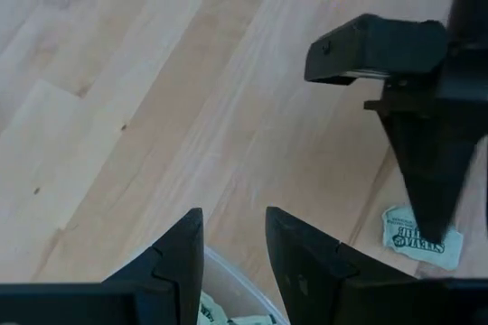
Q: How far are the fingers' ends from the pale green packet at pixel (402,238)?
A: around 15.5 cm
